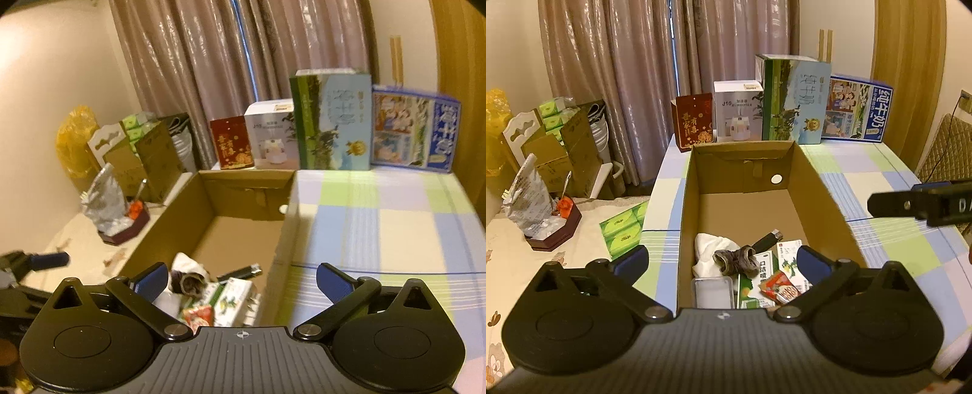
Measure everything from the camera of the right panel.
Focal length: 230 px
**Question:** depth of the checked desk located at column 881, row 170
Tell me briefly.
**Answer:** About 57.6 cm from the camera.

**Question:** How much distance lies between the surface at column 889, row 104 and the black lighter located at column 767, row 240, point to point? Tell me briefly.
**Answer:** approx 68.4 cm

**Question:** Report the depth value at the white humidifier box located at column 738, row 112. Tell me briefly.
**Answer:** The white humidifier box located at column 738, row 112 sits about 61.0 cm away.

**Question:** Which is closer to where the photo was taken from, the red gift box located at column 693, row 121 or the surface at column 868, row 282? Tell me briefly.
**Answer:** Going with the surface at column 868, row 282.

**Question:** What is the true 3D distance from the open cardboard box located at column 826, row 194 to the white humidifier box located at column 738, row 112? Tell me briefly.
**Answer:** Roughly 38.4 cm.

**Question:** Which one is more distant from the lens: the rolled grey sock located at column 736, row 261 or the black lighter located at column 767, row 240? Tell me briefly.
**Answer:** My answer is the black lighter.

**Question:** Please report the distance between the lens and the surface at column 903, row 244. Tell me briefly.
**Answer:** It's about 36.9 cm away.

